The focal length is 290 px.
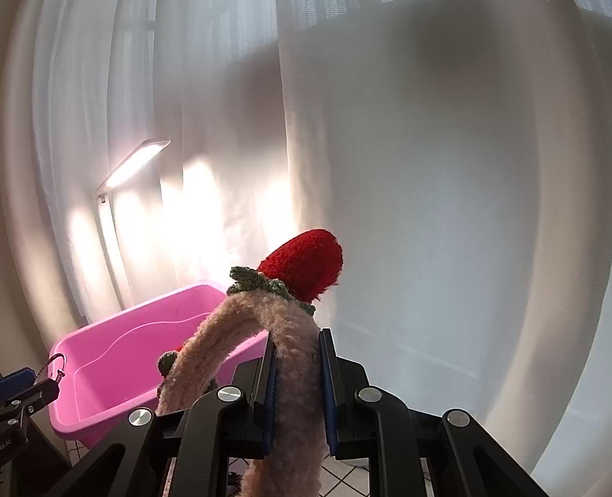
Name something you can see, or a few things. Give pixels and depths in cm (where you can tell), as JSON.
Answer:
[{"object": "fluffy pink headband", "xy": [292, 445], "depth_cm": 7.6}, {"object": "bangle", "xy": [51, 360]}, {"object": "tub", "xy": [109, 366], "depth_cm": 41.7}]

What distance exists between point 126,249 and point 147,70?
41.7 cm

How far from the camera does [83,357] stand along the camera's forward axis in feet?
1.24

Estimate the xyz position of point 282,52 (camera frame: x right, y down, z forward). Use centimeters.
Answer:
(-2.8, -26.3, 31.6)

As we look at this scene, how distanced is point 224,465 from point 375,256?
28.1 centimetres

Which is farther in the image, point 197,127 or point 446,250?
point 197,127

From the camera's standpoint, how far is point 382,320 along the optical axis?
1.063 ft

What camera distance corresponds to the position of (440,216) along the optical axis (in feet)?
0.82

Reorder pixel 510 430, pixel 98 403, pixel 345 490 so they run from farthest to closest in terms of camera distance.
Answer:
pixel 98 403 → pixel 345 490 → pixel 510 430

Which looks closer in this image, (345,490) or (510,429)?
(510,429)

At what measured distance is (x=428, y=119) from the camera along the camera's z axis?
23.0cm

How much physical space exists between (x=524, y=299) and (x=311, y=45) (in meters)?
0.35

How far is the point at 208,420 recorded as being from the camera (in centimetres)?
6.1

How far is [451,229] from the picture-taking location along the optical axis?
0.24 meters

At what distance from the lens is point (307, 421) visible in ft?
0.27

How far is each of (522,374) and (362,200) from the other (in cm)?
25.3

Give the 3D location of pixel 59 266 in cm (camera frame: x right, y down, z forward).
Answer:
(-58.1, 2.8, 49.1)

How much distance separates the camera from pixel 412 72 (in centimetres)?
22.5
